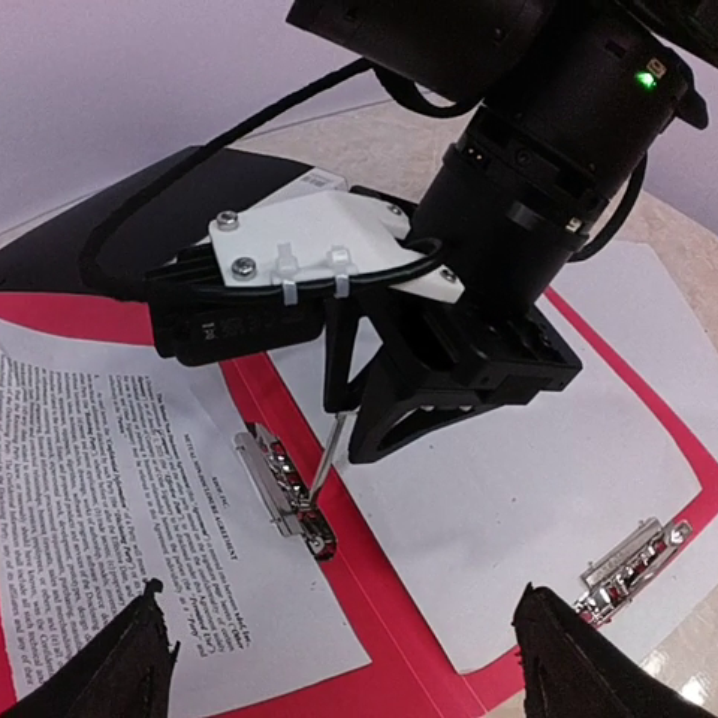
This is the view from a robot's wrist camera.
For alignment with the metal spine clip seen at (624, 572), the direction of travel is right.
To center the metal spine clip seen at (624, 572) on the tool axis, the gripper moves 6 in right and 5 in down.
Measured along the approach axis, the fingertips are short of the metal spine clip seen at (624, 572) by 4 in.
